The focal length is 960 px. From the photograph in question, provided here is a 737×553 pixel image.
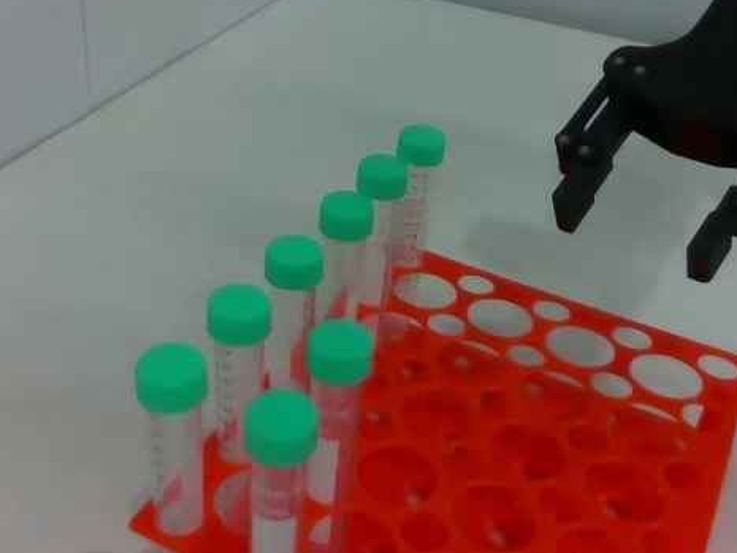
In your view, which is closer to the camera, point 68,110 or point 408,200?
point 408,200

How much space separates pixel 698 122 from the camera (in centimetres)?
40.4

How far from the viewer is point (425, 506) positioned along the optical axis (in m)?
0.328

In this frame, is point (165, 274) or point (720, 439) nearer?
point (720, 439)

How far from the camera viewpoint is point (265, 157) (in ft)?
2.063

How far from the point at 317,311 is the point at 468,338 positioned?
7.5 centimetres

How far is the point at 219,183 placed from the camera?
59.6 cm

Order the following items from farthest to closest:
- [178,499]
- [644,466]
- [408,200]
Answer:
[408,200] → [644,466] → [178,499]

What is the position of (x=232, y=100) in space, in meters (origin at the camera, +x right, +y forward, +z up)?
(-0.098, 0.694, 0.127)

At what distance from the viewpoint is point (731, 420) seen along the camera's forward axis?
0.381 m

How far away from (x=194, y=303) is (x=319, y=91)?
281mm

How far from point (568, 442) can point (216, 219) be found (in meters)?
0.271

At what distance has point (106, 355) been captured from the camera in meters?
0.453

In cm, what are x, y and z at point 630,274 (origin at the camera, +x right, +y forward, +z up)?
(15.0, 55.9, 0.1)

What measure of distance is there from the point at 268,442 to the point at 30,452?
18.2cm

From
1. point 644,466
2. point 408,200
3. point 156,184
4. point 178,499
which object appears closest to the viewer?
point 178,499

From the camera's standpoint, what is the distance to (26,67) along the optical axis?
57.9cm

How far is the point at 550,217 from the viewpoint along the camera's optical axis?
0.605 metres

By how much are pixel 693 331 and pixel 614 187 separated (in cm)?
15.3

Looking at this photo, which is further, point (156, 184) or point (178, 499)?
point (156, 184)

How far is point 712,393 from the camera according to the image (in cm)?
39.6

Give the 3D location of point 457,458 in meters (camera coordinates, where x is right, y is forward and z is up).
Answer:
(0.032, 0.352, -0.066)

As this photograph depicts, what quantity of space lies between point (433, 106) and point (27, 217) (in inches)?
12.41
